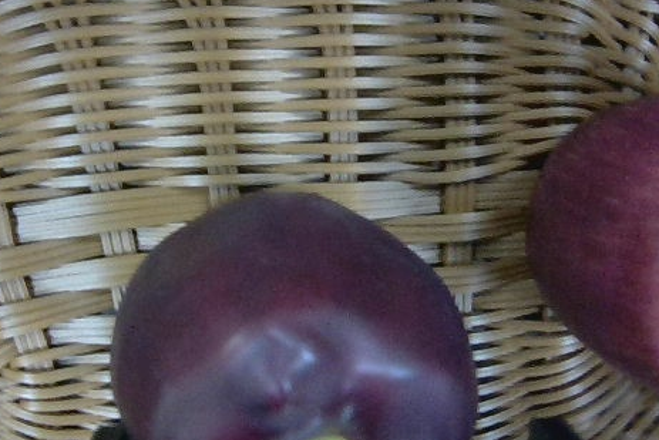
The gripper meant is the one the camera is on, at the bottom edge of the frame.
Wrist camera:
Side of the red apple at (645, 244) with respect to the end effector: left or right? Hmm, right.
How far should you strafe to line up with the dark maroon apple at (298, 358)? I'd say 0.3 in to the left.
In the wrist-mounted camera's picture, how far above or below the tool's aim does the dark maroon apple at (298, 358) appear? 1.4 in up in the tool frame.
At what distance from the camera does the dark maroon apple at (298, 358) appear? I'd say 4.4 in.
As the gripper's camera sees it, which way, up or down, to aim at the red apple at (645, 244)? Up, toward the red apple at (645, 244).
